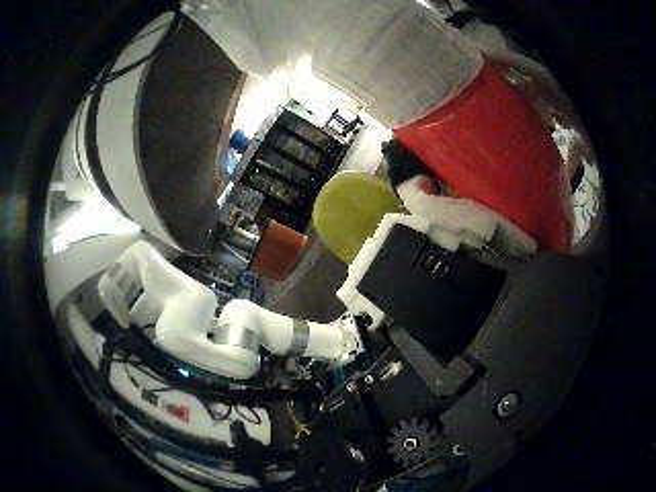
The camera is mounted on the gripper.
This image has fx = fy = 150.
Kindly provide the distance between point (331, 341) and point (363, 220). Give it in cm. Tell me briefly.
My estimate is 55.6 cm.
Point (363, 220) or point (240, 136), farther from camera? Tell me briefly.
My answer is point (240, 136).
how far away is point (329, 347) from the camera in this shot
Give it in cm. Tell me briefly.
35.6 cm or so.
